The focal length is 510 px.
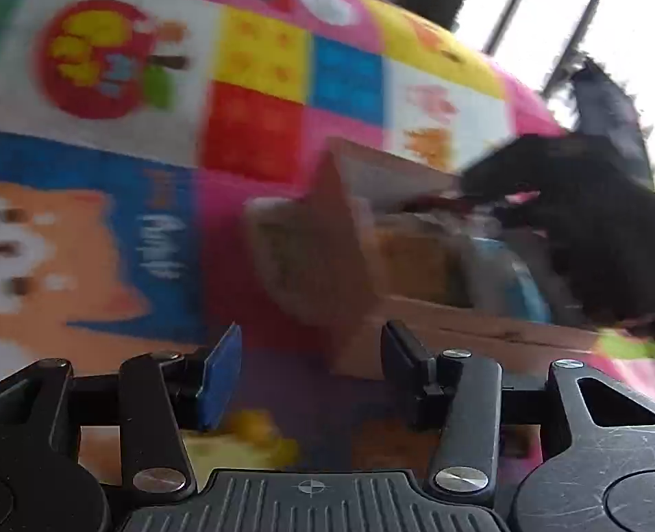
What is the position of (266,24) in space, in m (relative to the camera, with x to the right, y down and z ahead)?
(-0.062, -0.248, 0.484)

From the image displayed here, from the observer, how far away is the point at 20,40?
359 millimetres

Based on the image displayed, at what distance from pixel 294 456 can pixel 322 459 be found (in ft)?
0.05

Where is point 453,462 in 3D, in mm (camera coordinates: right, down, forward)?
(18, 29, 69)

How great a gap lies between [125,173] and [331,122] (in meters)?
0.22

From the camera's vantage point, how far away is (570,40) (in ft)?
7.95

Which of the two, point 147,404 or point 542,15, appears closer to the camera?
point 147,404

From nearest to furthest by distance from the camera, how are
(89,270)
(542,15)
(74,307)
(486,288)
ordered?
(74,307), (89,270), (486,288), (542,15)

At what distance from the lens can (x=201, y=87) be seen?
17.17 inches

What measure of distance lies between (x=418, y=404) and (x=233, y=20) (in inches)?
18.46

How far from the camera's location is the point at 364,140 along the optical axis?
1.686 feet

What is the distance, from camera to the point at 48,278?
0.874ft

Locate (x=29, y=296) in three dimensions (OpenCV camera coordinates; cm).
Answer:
(-16.5, 2.1, 25.1)

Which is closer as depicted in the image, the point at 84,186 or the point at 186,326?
the point at 186,326

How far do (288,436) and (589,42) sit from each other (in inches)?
114.08

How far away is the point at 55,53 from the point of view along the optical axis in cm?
37.3

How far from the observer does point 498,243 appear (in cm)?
38.9

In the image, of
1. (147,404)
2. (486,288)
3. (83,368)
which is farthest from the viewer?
(486,288)

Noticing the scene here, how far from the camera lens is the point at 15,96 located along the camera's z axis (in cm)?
35.3

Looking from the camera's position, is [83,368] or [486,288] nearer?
[83,368]

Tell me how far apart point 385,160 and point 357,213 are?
0.12m

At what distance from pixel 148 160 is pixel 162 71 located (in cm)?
8.9

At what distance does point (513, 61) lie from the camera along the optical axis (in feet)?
9.56
